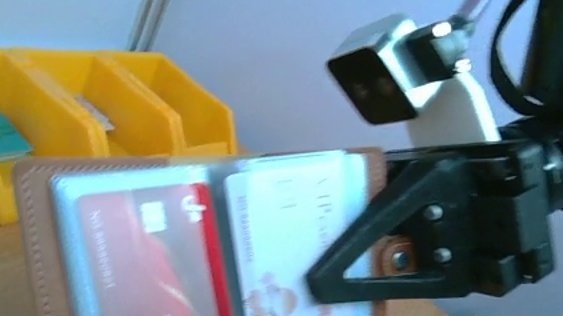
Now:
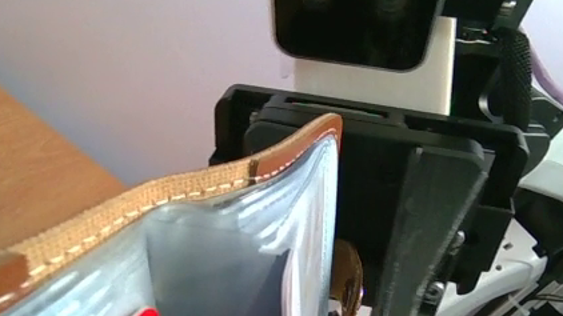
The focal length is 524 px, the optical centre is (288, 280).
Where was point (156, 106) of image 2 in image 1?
hidden
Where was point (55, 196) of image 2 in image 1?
hidden
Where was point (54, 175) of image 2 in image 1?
hidden
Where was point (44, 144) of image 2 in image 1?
hidden
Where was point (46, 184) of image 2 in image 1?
hidden
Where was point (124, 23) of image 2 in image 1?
hidden
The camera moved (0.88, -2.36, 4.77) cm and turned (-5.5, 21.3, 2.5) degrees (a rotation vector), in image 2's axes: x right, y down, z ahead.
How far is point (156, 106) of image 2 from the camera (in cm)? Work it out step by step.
Same point in image 1: hidden, so can't triangulate
Estimated depth ≈ 70.5 cm
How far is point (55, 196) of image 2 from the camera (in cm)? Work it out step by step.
Same point in image 1: hidden, so can't triangulate
Estimated depth ≈ 60.2 cm
